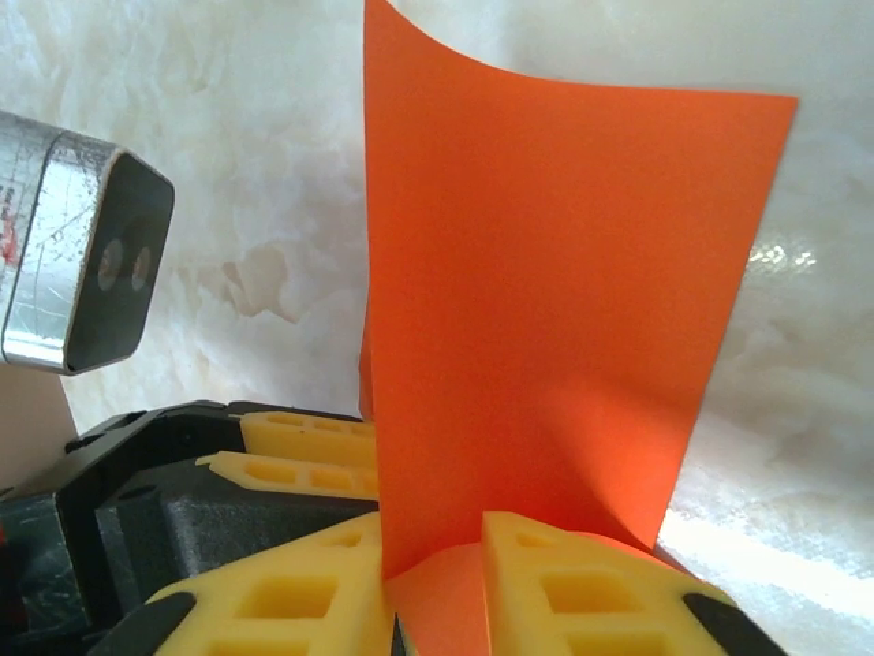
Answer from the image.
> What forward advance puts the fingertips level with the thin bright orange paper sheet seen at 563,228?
Counting only the direction the gripper points, the thin bright orange paper sheet seen at 563,228 is ahead of the jaw tips by 4.1 cm.
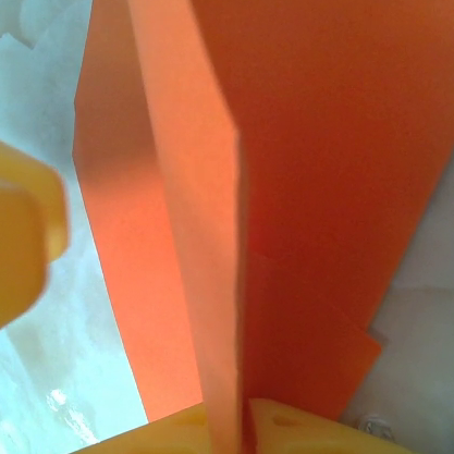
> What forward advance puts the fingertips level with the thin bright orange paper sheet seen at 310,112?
Counting only the direction the gripper points, the thin bright orange paper sheet seen at 310,112 is ahead of the jaw tips by 0.9 cm.
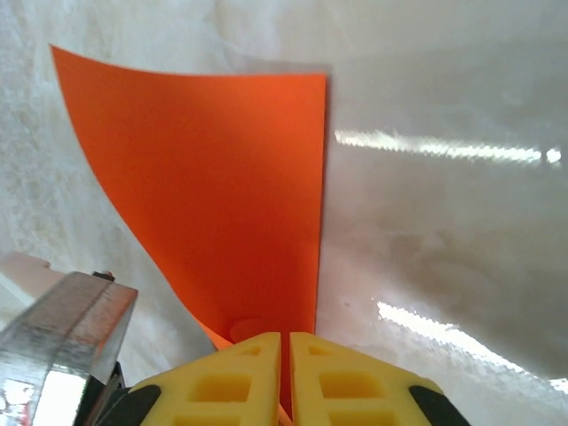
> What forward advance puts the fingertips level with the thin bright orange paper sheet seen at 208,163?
Counting only the direction the gripper points, the thin bright orange paper sheet seen at 208,163 is ahead of the jaw tips by 6.7 cm.
